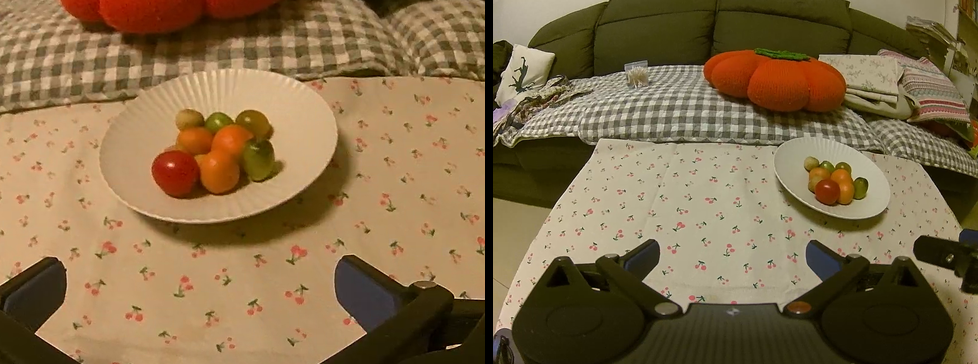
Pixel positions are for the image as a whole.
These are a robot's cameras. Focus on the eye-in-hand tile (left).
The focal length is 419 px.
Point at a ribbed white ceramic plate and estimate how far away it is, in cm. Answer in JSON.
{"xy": [291, 120], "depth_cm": 39.0}
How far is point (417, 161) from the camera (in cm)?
35.5
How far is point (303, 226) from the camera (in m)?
0.324
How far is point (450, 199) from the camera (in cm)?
31.3
